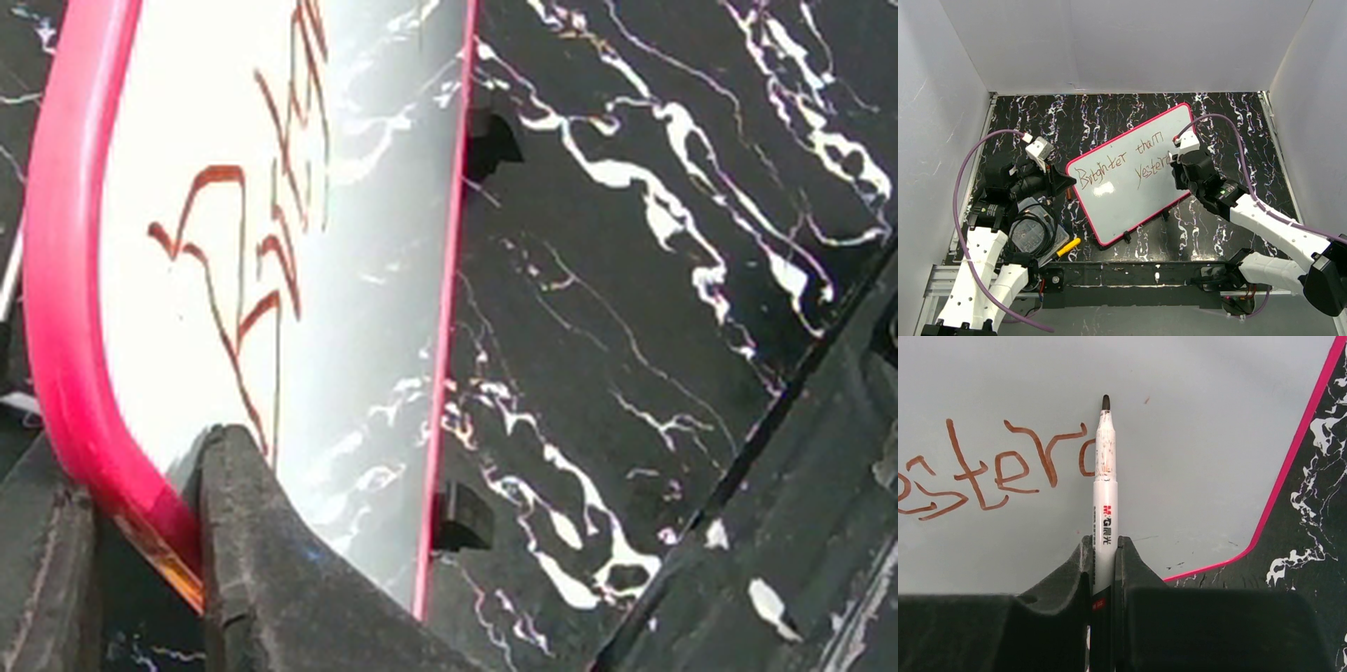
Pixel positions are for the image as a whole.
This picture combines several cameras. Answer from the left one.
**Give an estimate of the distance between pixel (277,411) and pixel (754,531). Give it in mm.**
About 344 mm apart.

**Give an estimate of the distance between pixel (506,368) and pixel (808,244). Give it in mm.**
About 168 mm apart.

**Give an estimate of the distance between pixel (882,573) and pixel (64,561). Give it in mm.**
About 460 mm apart.

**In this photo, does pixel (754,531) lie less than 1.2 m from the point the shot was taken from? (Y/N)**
Y

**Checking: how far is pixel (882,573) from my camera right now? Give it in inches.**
Maybe 20.2 in.

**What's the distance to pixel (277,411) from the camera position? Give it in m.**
It's about 0.178 m away.

